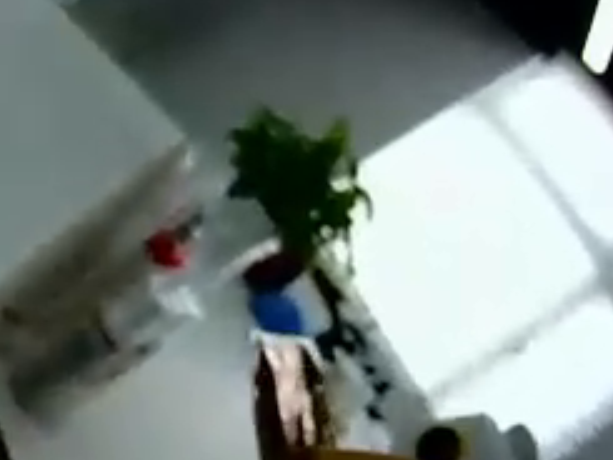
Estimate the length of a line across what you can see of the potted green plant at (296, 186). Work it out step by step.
Physical size ≈ 33.4 cm
Edges: (284, 119), (312, 267)
Size in pixels = √((312 - 284)² + (267 - 119)²) = 151 px
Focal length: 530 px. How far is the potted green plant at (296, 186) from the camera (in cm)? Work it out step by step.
Depth = focal length × physical size / size in pixels = 530 × 33.4 / 151 = 117.2 cm
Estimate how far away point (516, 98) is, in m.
2.468
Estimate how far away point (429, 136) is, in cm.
252.7
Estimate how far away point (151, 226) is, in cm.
30.2
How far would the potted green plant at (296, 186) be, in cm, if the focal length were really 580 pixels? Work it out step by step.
Depth = focal length × physical size / size in pixels = 580 × 33.4 / 151 = 128.3 cm
